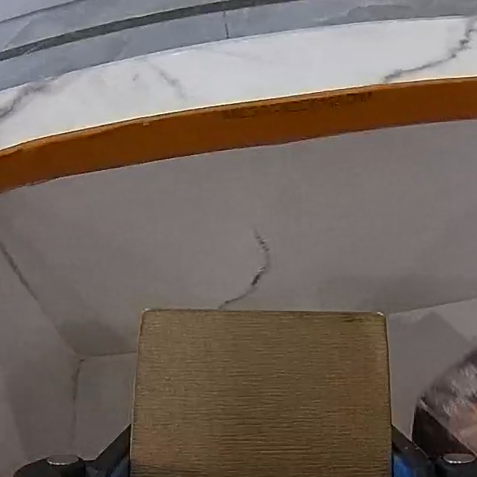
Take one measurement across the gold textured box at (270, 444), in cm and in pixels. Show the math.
Physical size ~ 5.4 cm
Edge pixels: (129, 442), (392, 446)
Size in the image = sqrt((392 - 129)**2 + (446 - 442)**2) = 263 px
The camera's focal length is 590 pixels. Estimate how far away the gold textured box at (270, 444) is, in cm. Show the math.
Distance = focal length * physical size / size in the image = 590 * 5.4 / 263 = 12.1 cm
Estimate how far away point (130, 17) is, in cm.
126.5
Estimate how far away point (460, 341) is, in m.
0.22
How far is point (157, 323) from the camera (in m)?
0.13
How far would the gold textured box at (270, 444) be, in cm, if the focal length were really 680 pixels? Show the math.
Distance = focal length * physical size / size in the image = 680 * 5.4 / 263 = 14.0 cm
